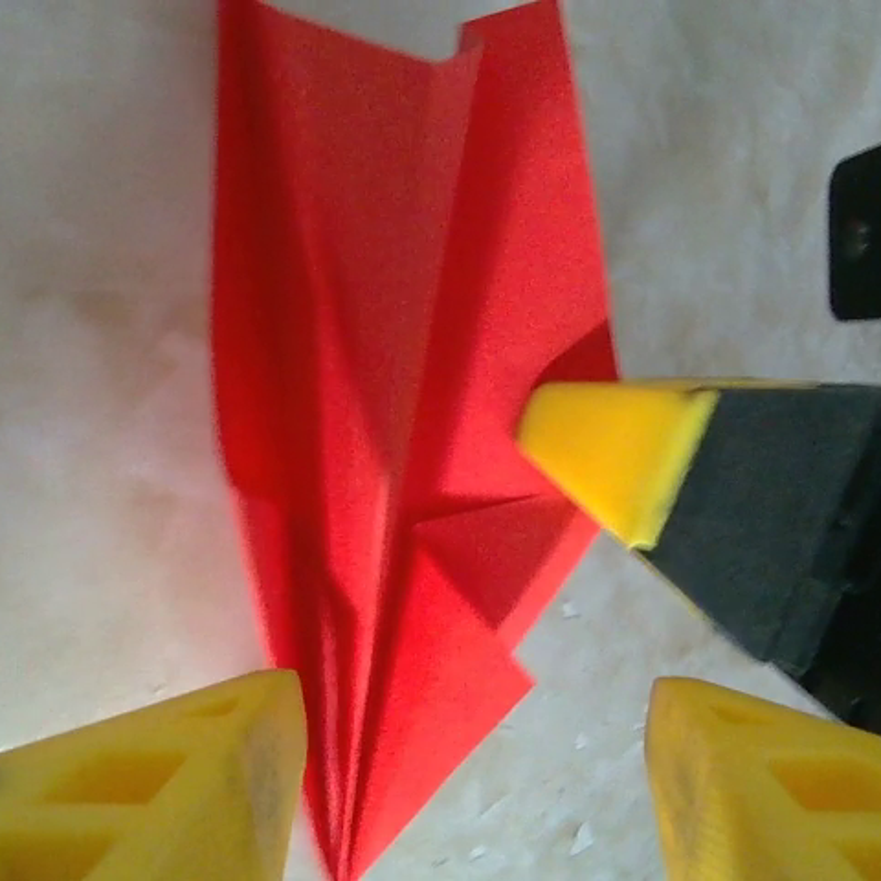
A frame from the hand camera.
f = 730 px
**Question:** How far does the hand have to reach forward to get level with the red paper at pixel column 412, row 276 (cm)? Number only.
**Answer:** 8.3

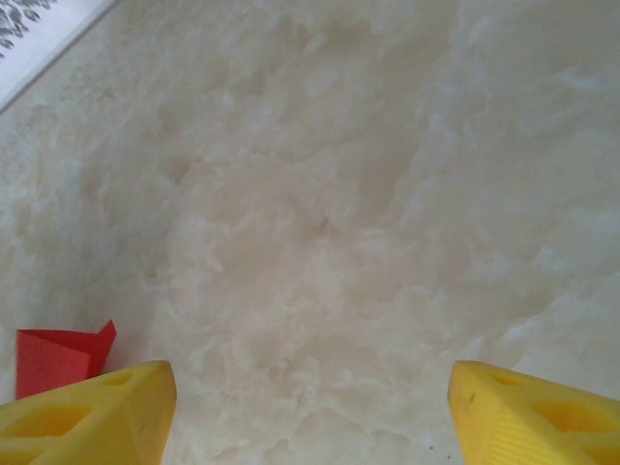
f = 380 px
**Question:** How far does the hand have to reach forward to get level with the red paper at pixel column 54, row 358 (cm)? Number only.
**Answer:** 14.6

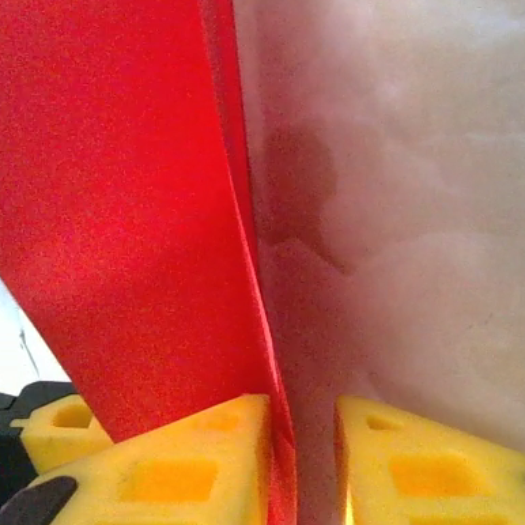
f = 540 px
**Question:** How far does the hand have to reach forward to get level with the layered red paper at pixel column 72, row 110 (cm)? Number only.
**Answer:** 3.0

